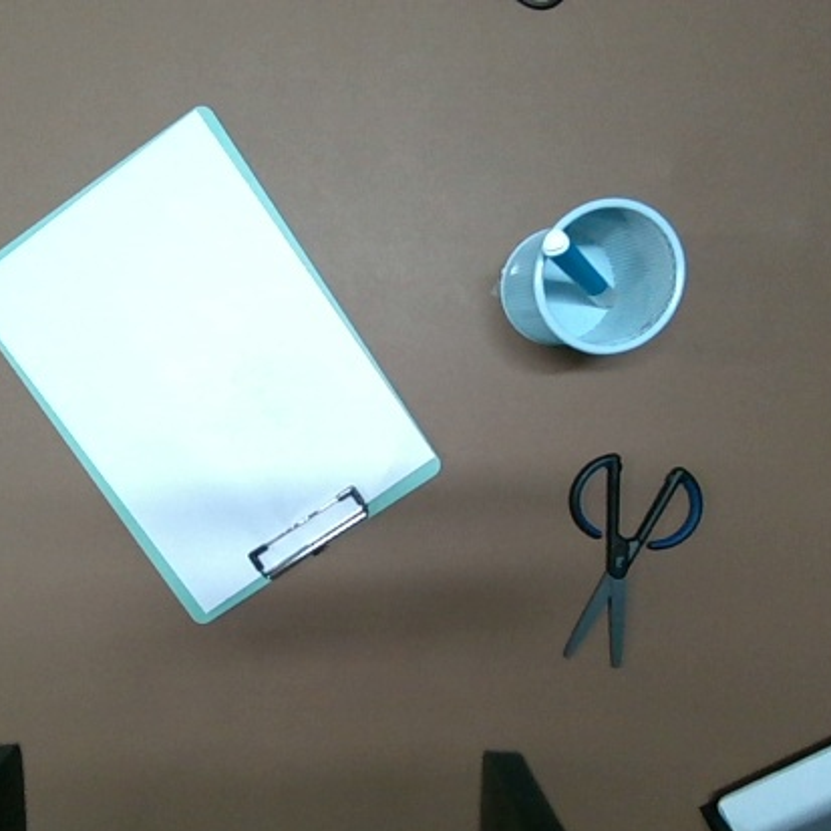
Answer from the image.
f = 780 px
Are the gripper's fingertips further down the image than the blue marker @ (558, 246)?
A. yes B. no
A. yes
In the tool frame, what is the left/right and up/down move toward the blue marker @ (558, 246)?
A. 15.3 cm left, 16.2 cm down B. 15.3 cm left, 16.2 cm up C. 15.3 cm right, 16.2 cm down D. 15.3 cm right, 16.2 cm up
D. 15.3 cm right, 16.2 cm up
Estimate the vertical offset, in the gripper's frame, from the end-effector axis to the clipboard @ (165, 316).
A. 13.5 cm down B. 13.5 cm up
B. 13.5 cm up
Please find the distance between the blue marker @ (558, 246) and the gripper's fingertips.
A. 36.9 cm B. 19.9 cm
A. 36.9 cm
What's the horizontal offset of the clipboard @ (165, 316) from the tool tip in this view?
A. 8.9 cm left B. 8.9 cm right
A. 8.9 cm left
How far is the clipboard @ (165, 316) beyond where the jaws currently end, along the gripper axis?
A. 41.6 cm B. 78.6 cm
A. 41.6 cm
